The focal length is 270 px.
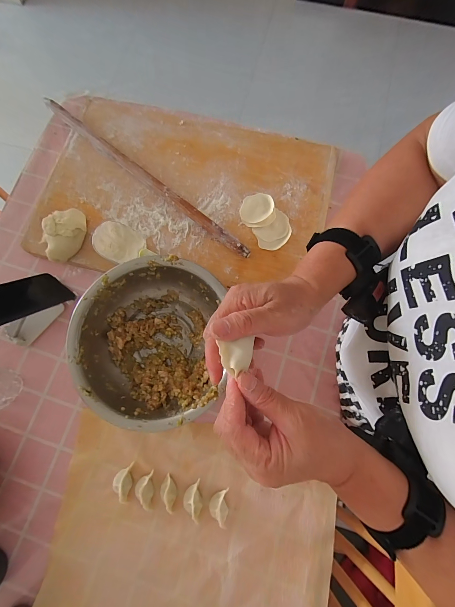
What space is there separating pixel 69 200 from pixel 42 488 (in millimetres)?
549

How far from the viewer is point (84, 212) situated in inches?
22.38

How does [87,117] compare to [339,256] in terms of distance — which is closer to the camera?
[339,256]

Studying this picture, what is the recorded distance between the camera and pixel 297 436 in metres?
0.211

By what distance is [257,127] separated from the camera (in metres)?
2.036

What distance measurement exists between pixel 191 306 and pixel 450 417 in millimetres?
422

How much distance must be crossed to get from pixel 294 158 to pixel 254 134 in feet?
0.352

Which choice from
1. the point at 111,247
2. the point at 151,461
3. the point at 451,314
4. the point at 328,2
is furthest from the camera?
the point at 328,2

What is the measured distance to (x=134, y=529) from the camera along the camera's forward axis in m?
0.460

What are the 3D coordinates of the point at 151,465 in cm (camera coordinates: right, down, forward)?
(-13.2, 28.4, 47.6)

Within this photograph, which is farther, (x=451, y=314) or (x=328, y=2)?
(x=328, y=2)

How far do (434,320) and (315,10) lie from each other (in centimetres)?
253.1

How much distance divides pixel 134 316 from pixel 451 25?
2702 millimetres

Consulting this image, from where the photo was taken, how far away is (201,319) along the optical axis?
53.1cm

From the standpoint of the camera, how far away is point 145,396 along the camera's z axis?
0.480 m

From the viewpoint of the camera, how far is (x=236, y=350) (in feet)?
0.775

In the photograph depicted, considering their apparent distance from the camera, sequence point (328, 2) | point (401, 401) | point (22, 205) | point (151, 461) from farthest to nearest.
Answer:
point (328, 2) → point (22, 205) → point (151, 461) → point (401, 401)

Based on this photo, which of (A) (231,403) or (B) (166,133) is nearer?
(A) (231,403)

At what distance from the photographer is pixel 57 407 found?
50.4 centimetres

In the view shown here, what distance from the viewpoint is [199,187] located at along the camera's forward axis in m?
0.582

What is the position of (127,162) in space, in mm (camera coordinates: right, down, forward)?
(-210, -296, 573)

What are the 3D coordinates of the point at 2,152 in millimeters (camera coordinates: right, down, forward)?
(-1181, -793, 1425)

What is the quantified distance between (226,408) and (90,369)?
33.3 cm
